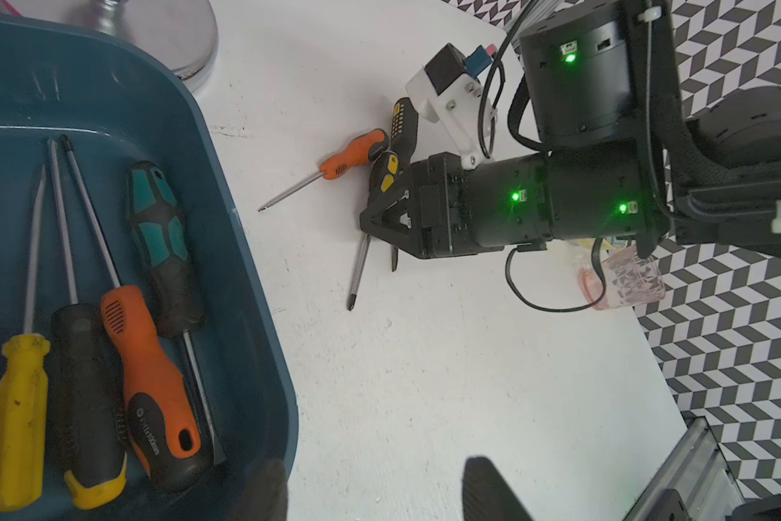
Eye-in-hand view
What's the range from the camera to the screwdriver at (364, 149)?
~382 millimetres

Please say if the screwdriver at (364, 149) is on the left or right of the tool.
right

